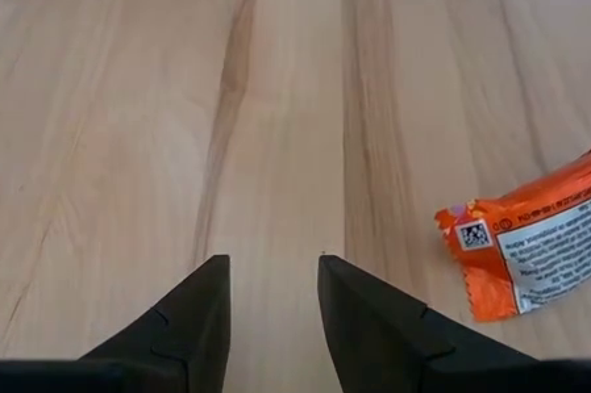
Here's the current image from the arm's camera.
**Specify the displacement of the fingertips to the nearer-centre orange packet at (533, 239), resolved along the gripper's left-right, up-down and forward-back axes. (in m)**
right 0.078m, up 0.003m, forward 0.018m

